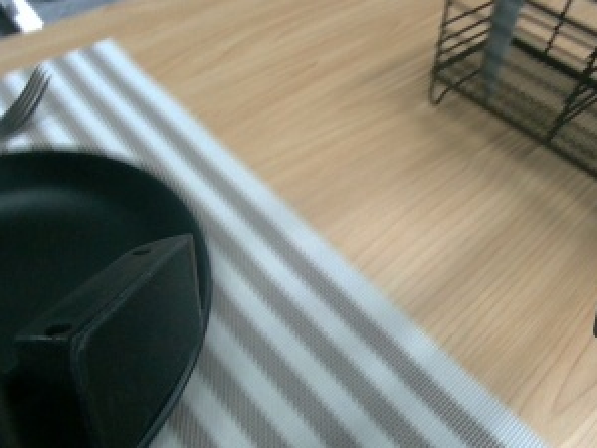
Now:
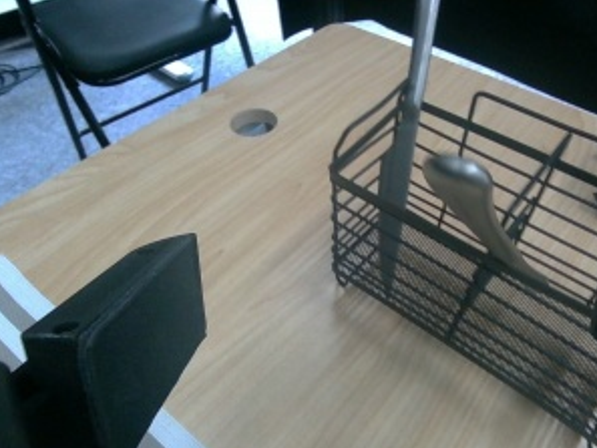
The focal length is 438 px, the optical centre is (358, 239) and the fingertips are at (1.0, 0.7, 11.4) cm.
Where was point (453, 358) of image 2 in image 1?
[547, 174]
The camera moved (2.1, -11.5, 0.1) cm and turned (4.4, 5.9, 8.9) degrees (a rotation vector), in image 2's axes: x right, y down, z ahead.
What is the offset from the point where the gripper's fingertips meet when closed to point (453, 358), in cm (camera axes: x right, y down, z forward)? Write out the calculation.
Same point in image 1: (547, 174)
Lens distortion: small
Corrected for the turn = (547, 174) rotated by (-4.4, -5.9, -8.9) degrees = (485, 186)
Shift in y = 186 − 358 = -172 px
Pixels from centre = 186 − 239 = -53 px
Depth = (focal length × move down − pixels from centre × move ahead) / shift = (438 × (-11.5) − (-53) × 0.1) / (-172) = (-5037 − (-5.3)) / (-172) = -5031.7 / (-172) = 29.3 cm
Right of the camera = (x − centre x) × depth / focal length = (453 − 358) × 29.3 / 438 = 6.4 cm
Down from the camera = (y − centre y) × depth / focal length = (358 − 239) × 29.3 / 438 = 8.0 cm
From the fingertips = (right, down, depth) − fingertips = (6.4, 8.0, 29.3) − (1.0, 0.7, 11.4) = (5.4, 7.3, 17.9) cm
Between the fingers? no
